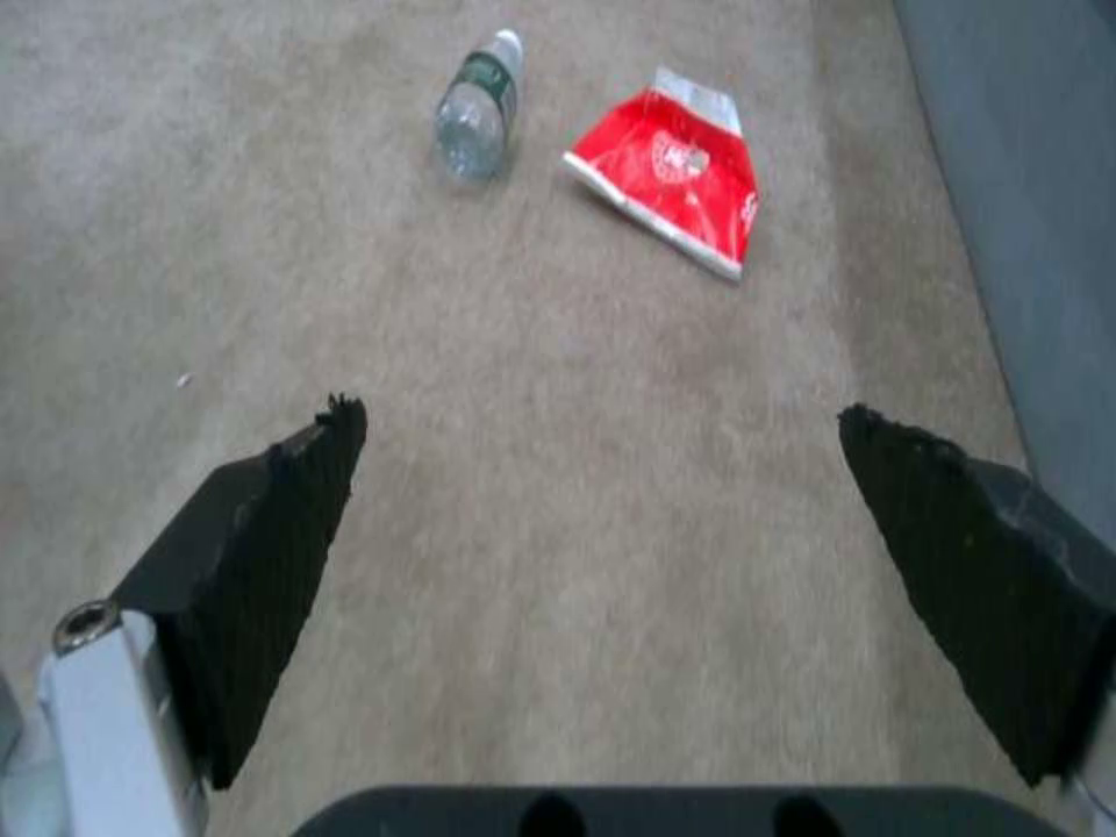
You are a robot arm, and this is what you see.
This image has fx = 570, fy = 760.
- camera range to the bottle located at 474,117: 43.8 centimetres
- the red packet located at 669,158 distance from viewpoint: 46.6 centimetres
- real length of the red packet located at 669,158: 14.1 centimetres
